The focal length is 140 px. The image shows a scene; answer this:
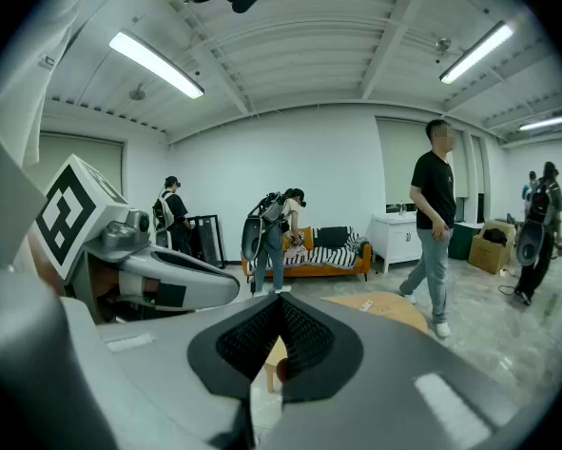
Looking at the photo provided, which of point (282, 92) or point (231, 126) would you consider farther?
point (231, 126)

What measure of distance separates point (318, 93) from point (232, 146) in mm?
1713

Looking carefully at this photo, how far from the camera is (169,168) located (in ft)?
8.444

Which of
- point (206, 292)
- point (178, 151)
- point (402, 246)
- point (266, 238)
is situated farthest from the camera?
point (178, 151)

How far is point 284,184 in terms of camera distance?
2.315 meters

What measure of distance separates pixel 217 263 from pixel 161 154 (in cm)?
258.4

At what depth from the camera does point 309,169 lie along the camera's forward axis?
7.243 ft

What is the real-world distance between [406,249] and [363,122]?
2127mm

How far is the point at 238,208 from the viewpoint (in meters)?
2.527

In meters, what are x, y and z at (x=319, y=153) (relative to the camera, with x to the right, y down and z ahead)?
(0.610, -1.147, 2.133)

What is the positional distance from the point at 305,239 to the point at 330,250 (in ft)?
1.368

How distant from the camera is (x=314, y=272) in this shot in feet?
5.744

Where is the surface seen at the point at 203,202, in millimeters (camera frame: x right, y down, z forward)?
(-1526, -454, 2638)

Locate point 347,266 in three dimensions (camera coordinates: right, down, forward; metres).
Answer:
(0.824, 0.518, 1.648)

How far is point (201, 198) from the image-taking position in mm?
2636

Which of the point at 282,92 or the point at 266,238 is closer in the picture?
the point at 266,238

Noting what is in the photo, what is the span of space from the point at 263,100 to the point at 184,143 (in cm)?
189.1

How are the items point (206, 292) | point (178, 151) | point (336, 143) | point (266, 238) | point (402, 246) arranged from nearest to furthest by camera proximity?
1. point (206, 292)
2. point (266, 238)
3. point (402, 246)
4. point (336, 143)
5. point (178, 151)

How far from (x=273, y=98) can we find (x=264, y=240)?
7.483 ft

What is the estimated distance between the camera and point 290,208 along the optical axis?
1573mm

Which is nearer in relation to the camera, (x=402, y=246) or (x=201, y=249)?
(x=402, y=246)

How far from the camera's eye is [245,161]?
2365mm

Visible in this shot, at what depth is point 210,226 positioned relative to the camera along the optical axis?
8.137 feet
